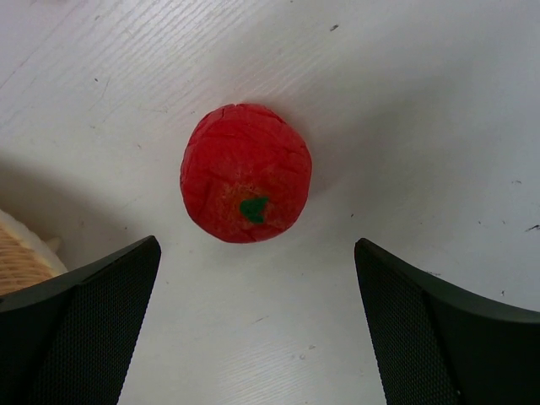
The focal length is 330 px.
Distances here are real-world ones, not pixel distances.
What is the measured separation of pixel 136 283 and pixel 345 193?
0.424ft

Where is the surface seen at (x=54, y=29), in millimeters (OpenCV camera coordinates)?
(-110, -91, 166)

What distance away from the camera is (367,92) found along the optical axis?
17.2 cm

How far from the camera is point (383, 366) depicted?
11.2cm

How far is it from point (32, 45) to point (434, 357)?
0.733ft

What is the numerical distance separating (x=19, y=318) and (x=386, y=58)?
175 millimetres

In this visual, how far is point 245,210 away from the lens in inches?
5.47

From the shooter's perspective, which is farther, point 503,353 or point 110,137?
point 110,137

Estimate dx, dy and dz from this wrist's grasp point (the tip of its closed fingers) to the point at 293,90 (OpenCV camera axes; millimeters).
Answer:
(18, -78, 24)

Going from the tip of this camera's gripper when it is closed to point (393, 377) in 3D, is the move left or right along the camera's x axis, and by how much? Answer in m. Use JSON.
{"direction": "right", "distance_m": 0.045}

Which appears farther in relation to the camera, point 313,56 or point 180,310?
point 180,310

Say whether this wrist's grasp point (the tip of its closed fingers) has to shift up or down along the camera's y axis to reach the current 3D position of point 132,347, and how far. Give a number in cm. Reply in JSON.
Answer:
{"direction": "down", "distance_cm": 3.6}

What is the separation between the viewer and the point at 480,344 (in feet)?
0.197

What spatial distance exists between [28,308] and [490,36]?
0.207 meters

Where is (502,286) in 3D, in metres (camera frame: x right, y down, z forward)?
(0.164, 0.056, 0.230)

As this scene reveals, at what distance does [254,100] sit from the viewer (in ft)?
0.584

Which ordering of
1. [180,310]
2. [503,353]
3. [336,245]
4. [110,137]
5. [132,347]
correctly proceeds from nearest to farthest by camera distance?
1. [503,353]
2. [132,347]
3. [110,137]
4. [336,245]
5. [180,310]

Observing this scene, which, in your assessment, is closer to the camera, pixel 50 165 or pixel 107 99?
pixel 107 99

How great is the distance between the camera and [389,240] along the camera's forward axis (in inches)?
8.55

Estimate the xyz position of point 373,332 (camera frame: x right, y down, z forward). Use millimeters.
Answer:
(39, 47, 123)

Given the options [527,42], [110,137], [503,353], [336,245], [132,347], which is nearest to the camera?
[503,353]

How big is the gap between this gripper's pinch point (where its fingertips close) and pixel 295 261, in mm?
87

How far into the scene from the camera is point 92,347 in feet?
0.312

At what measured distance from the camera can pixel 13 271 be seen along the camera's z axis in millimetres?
243

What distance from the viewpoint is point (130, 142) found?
7.67 inches

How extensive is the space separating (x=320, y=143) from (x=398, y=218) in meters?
0.072

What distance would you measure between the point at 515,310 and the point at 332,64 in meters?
0.136
